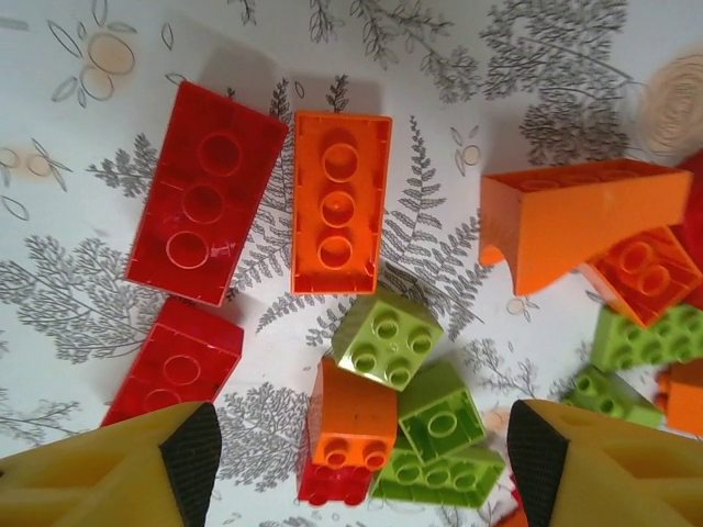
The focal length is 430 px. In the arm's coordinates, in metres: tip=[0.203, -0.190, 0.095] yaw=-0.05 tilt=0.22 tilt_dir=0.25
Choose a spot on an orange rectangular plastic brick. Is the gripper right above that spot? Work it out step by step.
Orange rectangular plastic brick: pixel (353, 414)
Going straight down, the gripper lands at: (321, 288)
Gap right in the picture: about 0.010 m
Gap up in the picture: about -0.053 m
Picture right, in the arm's axes = (cos(yaw), sin(yaw)) = (cos(-0.05), sin(-0.05)) = (0.999, -0.050)
Picture up, in the arm's axes = (-sin(yaw), cos(yaw)) = (0.050, 0.999)
Move = gap right * picture right + gap up * picture up = 0.010 * (0.999, -0.050) + (-0.053) * (0.050, 0.999) = (0.007, -0.053) m
Goal = tip + move = (0.203, -0.190) + (0.007, -0.053) = (0.210, -0.243) m
Distance to move = sqrt(0.007^2 + (-0.053)^2) = 0.053 m
Lined up (within 0.02 m)? 0.053 >= 0.02, so no
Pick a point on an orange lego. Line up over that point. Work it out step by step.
Orange lego: pixel (341, 148)
Going straight down, the gripper lands at: (321, 288)
Gap right in the picture: about 0.010 m
Gap up in the picture: about 0.049 m
Picture right, in the arm's axes = (cos(yaw), sin(yaw)) = (cos(-0.05), sin(-0.05)) = (0.999, -0.050)
Picture up, in the arm's axes = (-sin(yaw), cos(yaw)) = (0.050, 0.999)
Move = gap right * picture right + gap up * picture up = 0.010 * (0.999, -0.050) + 0.049 * (0.050, 0.999) = (0.012, 0.048) m
Goal = tip + move = (0.203, -0.190) + (0.012, 0.048) = (0.215, -0.142) m
Distance to move = sqrt(0.012^2 + 0.048^2) = 0.049 m
Lined up before the move (within 0.02 m)? 0.049 >= 0.02, so no
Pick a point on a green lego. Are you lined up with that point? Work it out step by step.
Green lego: pixel (387, 334)
Going straight down, the gripper lands at: (321, 288)
Gap right in the picture: about 0.024 m
Gap up in the picture: about -0.018 m
Picture right, in the arm's axes = (cos(yaw), sin(yaw)) = (cos(-0.05), sin(-0.05)) = (0.999, -0.050)
Picture up, in the arm's axes = (-sin(yaw), cos(yaw)) = (0.050, 0.999)
Move = gap right * picture right + gap up * picture up = 0.024 * (0.999, -0.050) + (-0.018) * (0.050, 0.999) = (0.023, -0.019) m
Goal = tip + move = (0.203, -0.190) + (0.023, -0.019) = (0.226, -0.209) m
Distance to move = sqrt(0.023^2 + (-0.019)^2) = 0.030 m
Lined up (within 0.02 m)? 0.030 >= 0.02, so no
